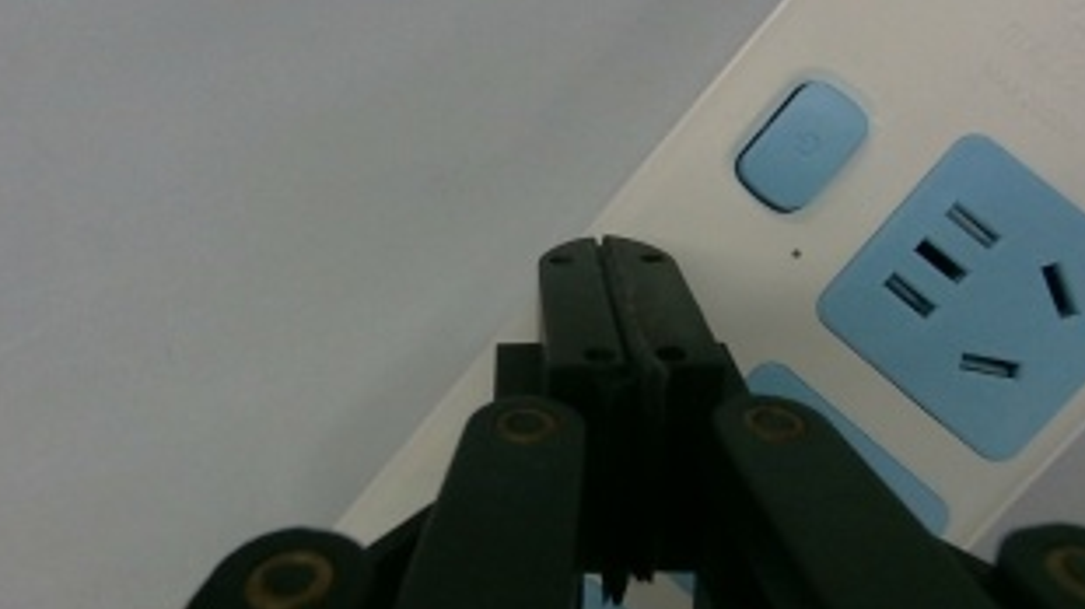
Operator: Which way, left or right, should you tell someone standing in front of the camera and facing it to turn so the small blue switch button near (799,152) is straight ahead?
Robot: left
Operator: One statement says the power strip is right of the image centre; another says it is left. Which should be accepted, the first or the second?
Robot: the first
